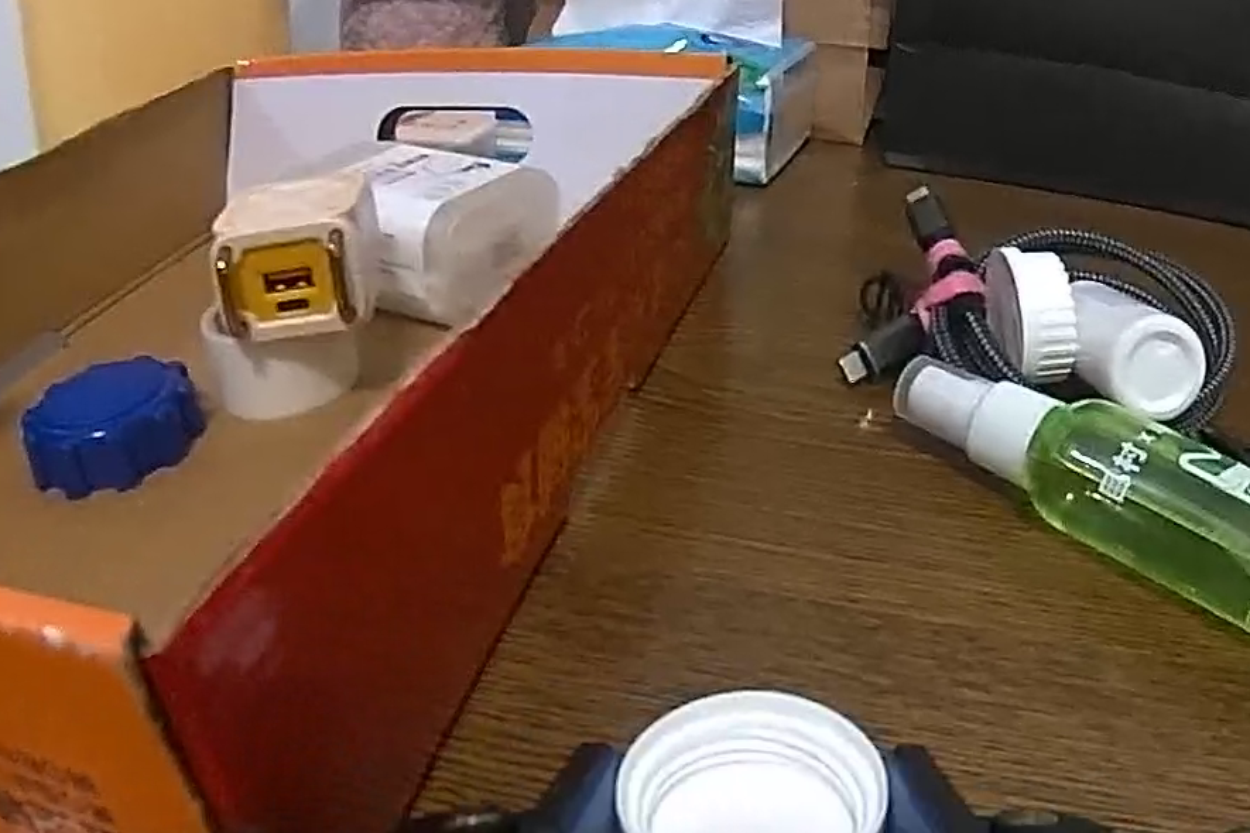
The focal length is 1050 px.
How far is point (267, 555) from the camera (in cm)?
11.4
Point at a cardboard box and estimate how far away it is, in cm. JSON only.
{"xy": [413, 493], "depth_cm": 15.1}
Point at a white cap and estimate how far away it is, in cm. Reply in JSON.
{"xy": [752, 811], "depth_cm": 12.0}
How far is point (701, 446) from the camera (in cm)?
27.2
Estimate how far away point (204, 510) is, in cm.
23.8
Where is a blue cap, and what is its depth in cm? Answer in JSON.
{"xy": [112, 429], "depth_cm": 23.7}
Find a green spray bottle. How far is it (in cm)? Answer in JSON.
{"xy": [1175, 514], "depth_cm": 20.6}
